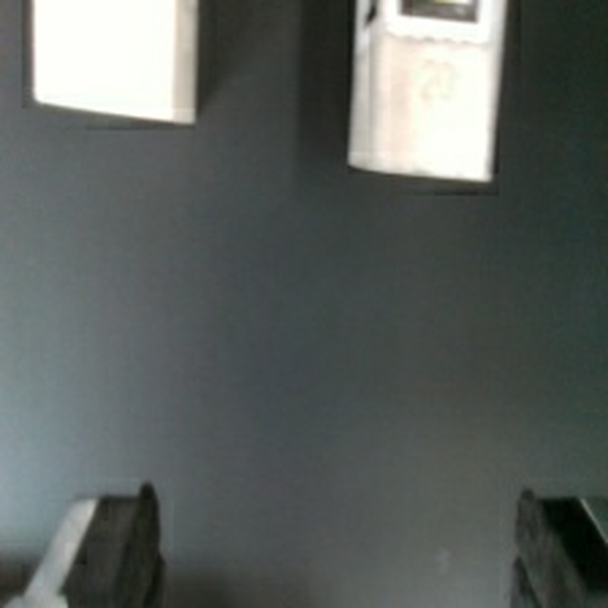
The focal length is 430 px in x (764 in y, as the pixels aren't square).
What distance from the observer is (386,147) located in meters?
0.104

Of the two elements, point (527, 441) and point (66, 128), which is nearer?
point (66, 128)

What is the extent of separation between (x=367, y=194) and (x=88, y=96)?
3.17 inches

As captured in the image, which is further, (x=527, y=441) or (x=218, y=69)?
(x=527, y=441)

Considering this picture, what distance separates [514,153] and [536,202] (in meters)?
0.012

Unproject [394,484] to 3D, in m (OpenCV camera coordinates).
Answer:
(0.030, 0.037, 0.151)

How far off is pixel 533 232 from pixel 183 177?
11.5 cm

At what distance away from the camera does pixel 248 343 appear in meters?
0.141

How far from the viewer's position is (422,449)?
15.1 cm

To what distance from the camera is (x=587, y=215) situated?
0.479 ft

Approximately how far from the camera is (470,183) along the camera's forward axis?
141 mm

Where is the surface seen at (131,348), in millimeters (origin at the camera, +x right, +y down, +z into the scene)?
(-57, 9, 138)

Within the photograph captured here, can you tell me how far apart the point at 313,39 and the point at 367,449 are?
78mm

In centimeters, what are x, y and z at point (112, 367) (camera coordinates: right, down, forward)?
(-6.3, 1.2, 13.8)

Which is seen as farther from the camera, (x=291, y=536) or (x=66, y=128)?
(x=291, y=536)

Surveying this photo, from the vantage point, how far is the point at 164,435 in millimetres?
142

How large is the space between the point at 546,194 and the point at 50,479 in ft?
0.564

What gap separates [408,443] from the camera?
0.492 ft

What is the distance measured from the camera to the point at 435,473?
0.499ft

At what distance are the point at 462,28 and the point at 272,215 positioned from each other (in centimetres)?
6.3

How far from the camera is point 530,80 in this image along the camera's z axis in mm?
139
